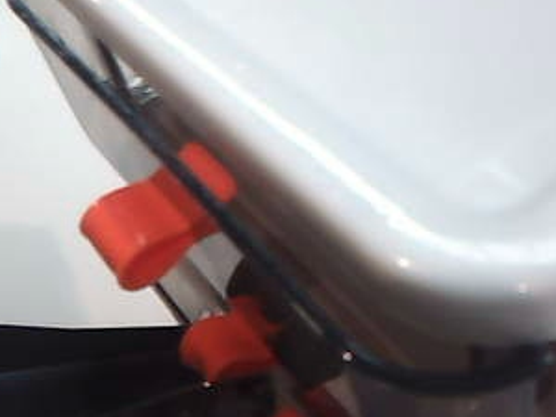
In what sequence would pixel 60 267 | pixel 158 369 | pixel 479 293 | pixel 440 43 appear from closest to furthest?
pixel 479 293
pixel 440 43
pixel 158 369
pixel 60 267

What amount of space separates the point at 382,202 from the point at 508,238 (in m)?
0.015

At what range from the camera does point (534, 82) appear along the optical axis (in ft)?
0.359

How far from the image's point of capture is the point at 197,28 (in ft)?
0.429

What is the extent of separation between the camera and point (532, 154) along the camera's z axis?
10.2 cm

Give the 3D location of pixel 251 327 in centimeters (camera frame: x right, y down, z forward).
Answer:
(-0.6, 2.4, 17.5)

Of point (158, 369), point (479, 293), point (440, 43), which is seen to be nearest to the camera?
point (479, 293)

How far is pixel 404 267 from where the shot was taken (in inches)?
3.85

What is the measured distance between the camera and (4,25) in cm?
42.9

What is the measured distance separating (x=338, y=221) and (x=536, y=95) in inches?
1.16

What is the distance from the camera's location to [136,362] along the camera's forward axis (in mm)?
178

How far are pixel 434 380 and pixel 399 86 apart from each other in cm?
3.8

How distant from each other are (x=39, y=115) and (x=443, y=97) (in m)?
0.296

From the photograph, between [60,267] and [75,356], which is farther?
[60,267]

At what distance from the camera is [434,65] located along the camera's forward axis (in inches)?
4.53

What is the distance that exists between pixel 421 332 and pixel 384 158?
0.021m

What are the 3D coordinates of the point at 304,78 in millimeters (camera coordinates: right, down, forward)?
(4, -18, 119)

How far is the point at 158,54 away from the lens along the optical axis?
0.426 ft

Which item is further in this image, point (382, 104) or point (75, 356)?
point (75, 356)

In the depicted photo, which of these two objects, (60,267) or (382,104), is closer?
(382,104)

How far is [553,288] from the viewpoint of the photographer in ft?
0.310

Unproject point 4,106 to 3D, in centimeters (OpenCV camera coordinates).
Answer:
(-12.9, -4.7, 38.5)
